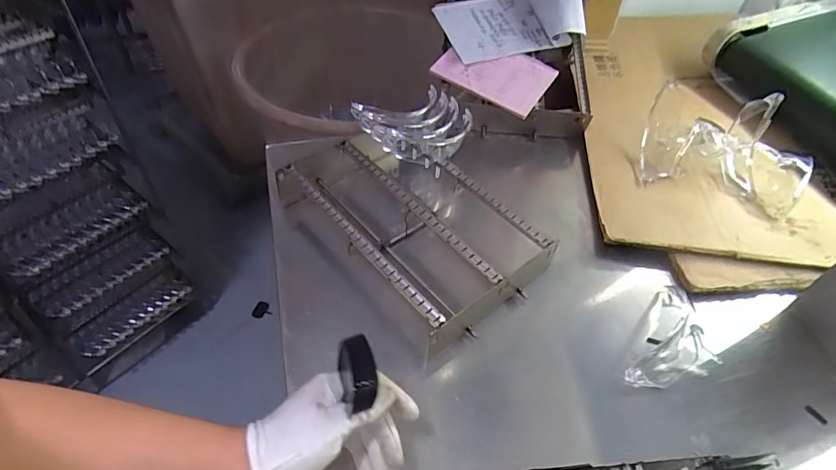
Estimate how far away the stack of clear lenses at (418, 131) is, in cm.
66.0
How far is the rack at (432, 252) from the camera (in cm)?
61.3
